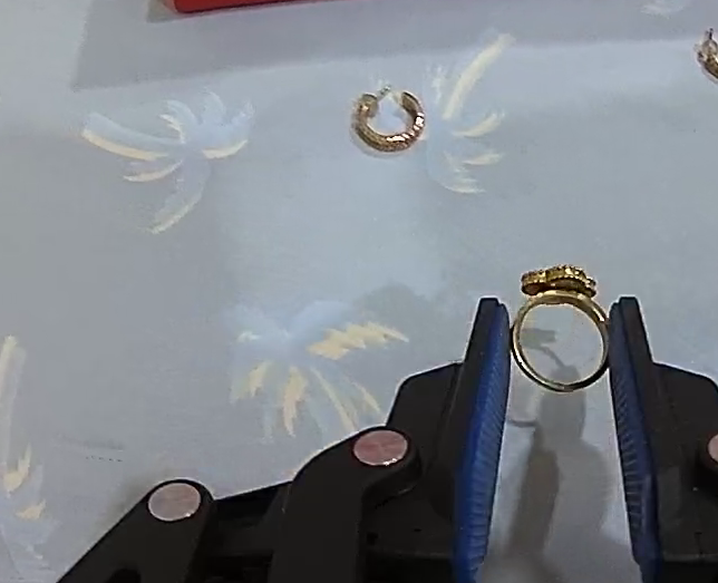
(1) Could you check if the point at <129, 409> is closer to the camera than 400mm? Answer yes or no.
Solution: yes
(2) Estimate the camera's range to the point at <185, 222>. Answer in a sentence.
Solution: The point at <185, 222> lies at roughly 17.3cm from the camera.
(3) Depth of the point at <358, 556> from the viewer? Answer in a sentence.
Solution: In this image, the depth of the point at <358, 556> is roughly 7.2cm.
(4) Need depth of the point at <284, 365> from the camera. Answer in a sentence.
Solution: From the viewpoint of this photo, the point at <284, 365> is 15.7cm away.
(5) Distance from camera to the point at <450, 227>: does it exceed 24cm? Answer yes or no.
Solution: no
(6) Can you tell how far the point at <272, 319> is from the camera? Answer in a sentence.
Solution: In this image, the depth of the point at <272, 319> is roughly 16.2cm.
